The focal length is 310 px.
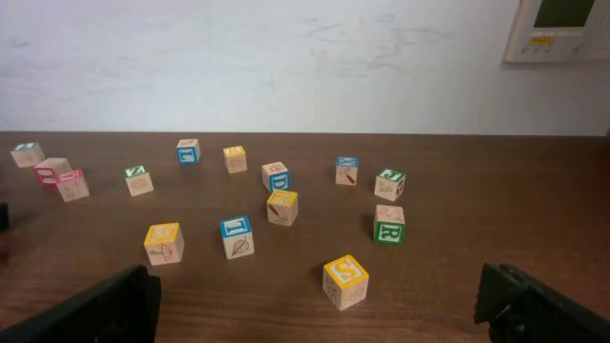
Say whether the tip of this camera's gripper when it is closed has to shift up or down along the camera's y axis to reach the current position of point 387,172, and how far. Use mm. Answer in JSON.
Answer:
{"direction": "up", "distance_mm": 31}

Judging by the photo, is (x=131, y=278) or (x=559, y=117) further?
(x=559, y=117)

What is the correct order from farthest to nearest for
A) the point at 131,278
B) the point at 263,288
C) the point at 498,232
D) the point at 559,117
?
the point at 559,117 > the point at 498,232 > the point at 263,288 > the point at 131,278

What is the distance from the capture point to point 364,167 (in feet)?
1.633

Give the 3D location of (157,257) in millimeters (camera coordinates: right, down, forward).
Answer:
(-149, 90, 317)

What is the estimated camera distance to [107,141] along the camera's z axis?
23.56 inches

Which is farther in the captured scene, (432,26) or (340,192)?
(432,26)

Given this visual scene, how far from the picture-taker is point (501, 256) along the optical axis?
32.7 cm

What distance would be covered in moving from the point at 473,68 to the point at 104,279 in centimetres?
62.5

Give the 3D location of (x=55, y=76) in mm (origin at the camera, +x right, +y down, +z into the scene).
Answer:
(-473, -180, 587)

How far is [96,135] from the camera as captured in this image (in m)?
0.622

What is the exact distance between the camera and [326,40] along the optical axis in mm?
533

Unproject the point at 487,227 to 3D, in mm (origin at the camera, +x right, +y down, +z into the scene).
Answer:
(223, 68, 369)

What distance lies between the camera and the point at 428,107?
583 millimetres

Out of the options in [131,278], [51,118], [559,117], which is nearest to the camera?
[131,278]

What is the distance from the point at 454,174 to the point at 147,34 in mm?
569

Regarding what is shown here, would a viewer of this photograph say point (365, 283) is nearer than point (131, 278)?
No

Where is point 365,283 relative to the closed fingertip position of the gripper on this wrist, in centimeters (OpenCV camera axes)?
(5.5, 6.4, 17.4)

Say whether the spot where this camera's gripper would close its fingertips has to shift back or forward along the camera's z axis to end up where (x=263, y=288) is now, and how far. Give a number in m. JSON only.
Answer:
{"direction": "forward", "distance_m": 0.200}

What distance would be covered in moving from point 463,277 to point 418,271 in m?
0.043

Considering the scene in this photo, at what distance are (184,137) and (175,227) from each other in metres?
0.324

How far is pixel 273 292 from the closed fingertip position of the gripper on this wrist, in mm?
213

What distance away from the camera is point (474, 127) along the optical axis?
60.0cm

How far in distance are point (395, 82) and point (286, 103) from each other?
20.4cm

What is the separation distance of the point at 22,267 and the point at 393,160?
500 millimetres

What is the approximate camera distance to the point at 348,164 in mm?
442

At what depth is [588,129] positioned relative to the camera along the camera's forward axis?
23.33 inches
